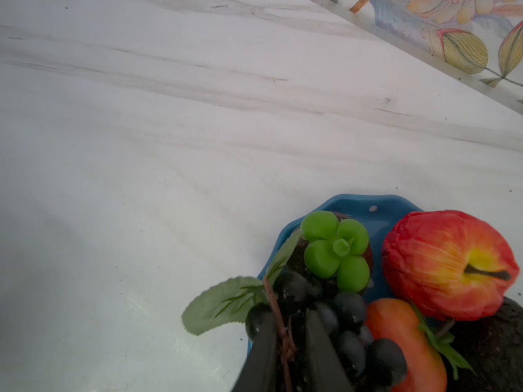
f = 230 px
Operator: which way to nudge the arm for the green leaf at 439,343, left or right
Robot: For the green leaf at 439,343, it's right.
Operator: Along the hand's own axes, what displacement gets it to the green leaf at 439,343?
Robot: It's 3.5 inches right, 1.9 inches down and 1.0 inches forward in the gripper's frame.
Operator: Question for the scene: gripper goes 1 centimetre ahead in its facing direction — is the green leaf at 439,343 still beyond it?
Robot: yes
